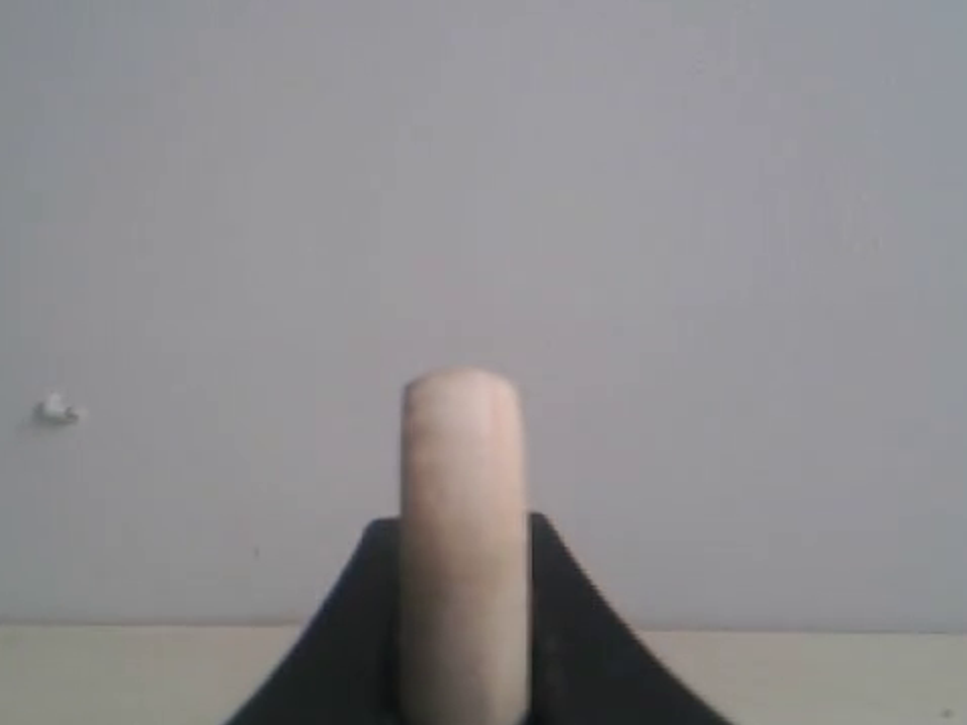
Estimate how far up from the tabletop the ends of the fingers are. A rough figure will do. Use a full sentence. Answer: The fingertips are 25cm off the tabletop.
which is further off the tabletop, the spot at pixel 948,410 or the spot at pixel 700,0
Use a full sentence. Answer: Of the spot at pixel 948,410 and the spot at pixel 700,0, the spot at pixel 700,0 is higher.
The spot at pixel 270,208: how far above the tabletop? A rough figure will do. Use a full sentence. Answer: Relative to the tabletop, the height of the spot at pixel 270,208 is 22cm.
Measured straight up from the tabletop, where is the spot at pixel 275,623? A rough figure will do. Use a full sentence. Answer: Relative to the tabletop, the height of the spot at pixel 275,623 is 0cm.
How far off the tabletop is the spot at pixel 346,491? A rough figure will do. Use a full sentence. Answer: The spot at pixel 346,491 is 8cm above the tabletop.
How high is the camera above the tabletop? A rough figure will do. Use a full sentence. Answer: The lens's height over the tabletop is 32cm.
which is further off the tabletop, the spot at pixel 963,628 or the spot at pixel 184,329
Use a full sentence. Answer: The one that's higher is the spot at pixel 184,329.
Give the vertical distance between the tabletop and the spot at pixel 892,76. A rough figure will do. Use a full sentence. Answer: The spot at pixel 892,76 is 24cm above the tabletop.
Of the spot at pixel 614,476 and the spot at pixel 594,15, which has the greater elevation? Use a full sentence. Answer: The one that's higher is the spot at pixel 594,15.
